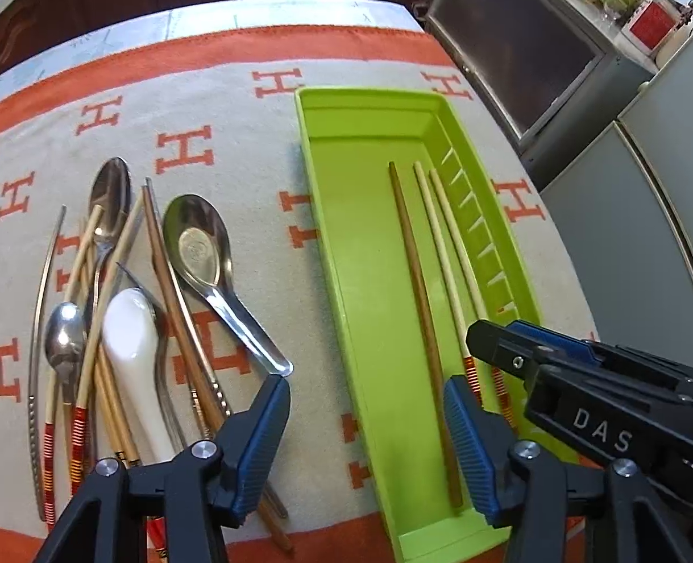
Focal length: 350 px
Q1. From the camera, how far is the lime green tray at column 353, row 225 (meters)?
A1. 0.232 meters

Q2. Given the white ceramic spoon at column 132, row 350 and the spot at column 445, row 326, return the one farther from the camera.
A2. the spot at column 445, row 326

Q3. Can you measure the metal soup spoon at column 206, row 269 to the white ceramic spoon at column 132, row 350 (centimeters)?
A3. 6.6 centimeters

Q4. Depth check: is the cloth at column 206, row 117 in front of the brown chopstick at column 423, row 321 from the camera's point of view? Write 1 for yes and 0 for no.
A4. 0

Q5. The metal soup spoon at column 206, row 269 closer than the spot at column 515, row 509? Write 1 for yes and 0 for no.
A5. 0

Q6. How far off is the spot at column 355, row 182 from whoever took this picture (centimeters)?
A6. 24.5 centimeters

